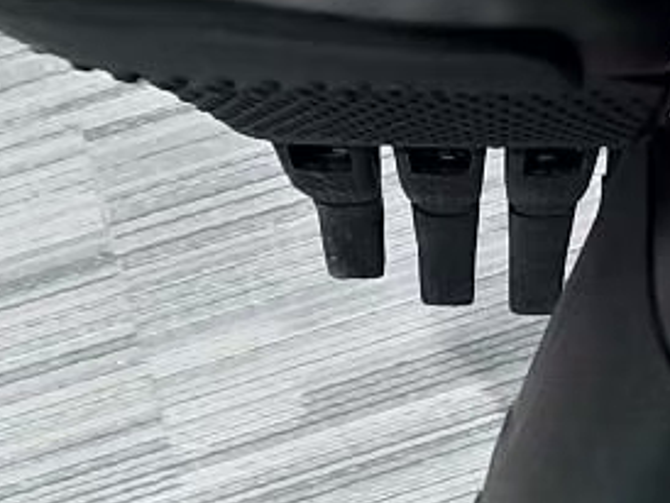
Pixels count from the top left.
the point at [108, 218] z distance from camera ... 627 millimetres
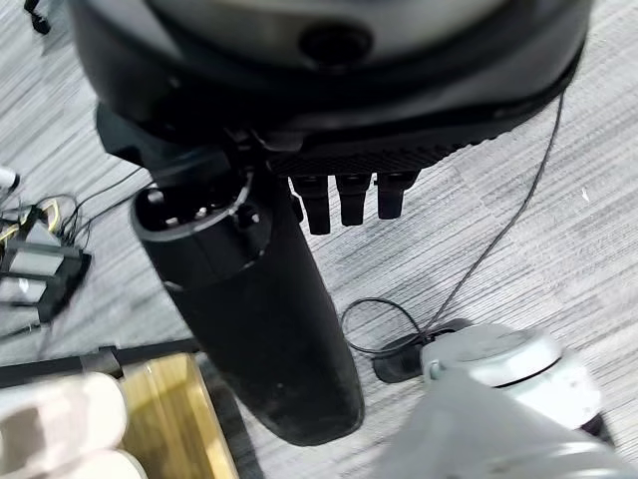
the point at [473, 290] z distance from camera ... 519 millimetres
